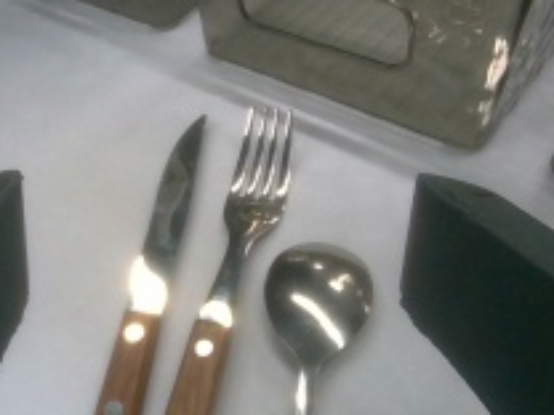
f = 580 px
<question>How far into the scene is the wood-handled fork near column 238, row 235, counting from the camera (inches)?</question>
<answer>9.2 in.</answer>
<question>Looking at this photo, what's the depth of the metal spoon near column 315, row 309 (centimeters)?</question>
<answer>21.0 cm.</answer>
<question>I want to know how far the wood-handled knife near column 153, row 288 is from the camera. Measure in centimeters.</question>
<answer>21.8 cm.</answer>
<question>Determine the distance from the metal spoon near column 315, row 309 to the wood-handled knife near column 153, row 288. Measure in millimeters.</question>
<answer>60 mm.</answer>
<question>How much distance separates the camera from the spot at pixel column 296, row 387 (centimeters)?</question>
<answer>19.8 cm.</answer>
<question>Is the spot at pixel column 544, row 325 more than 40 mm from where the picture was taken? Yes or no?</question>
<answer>Yes.</answer>
